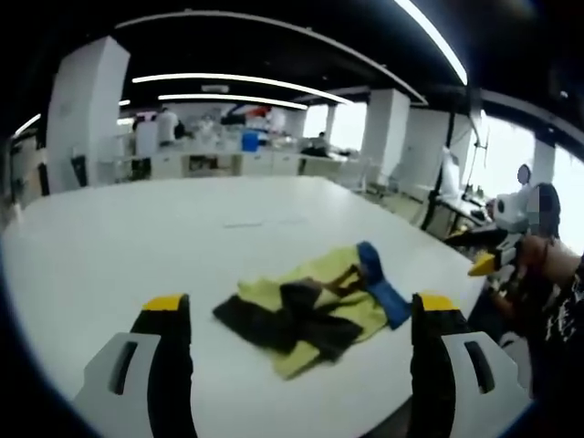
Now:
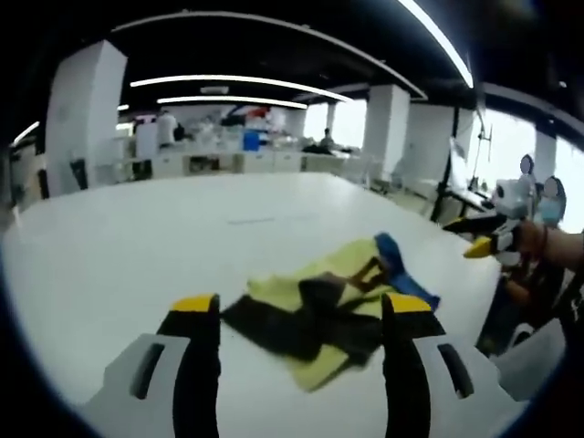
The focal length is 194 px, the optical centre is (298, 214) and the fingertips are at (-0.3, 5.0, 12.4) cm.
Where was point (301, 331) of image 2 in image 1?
[278, 330]
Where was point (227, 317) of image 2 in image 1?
[219, 314]
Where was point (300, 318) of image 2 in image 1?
[280, 317]
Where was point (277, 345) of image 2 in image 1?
[261, 339]
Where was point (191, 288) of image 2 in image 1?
[175, 287]
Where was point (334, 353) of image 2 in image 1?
[307, 349]
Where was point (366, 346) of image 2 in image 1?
[339, 345]
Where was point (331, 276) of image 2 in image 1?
[311, 281]
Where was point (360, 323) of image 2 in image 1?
[335, 324]
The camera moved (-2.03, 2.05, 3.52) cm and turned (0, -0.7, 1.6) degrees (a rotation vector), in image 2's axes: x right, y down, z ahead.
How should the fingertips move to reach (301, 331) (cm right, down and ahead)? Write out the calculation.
In image 1: (278, 330)
Lens distortion: too large to triangulate
Depth by eye ~ 20.2 cm
Right of the camera ~ 0.3 cm
Down from the camera ~ 14.0 cm
From the fingertips = (right, down, depth) - fingertips = (0.3, 14.0, 20.2) - (-0.3, 5.0, 12.4) = (0.6, 9.0, 7.8) cm
Between the fingers? no
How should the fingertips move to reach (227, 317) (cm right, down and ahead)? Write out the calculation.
In image 1: (219, 314)
Lens distortion: too large to triangulate
Depth by eye ~ 22.0 cm
Right of the camera ~ -9.5 cm
Down from the camera ~ 13.7 cm
From the fingertips = (right, down, depth) - fingertips = (-9.5, 13.7, 22.0) - (-0.3, 5.0, 12.4) = (-9.2, 8.7, 9.6) cm
Between the fingers? no
